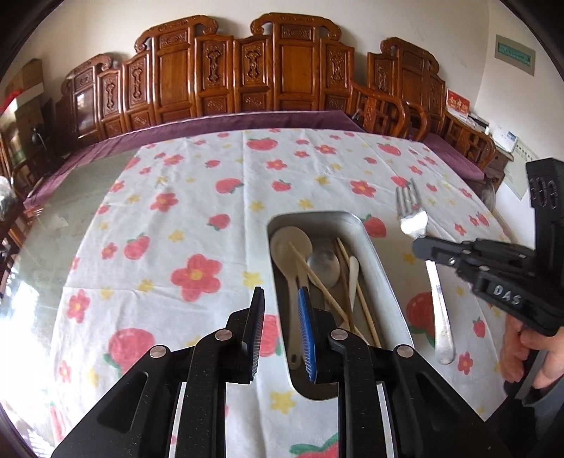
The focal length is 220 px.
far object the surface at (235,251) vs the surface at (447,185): The surface at (447,185)
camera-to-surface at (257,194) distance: 14.8 inches
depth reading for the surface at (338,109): 43.5 inches
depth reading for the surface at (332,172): 17.2 inches
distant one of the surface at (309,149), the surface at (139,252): The surface at (309,149)
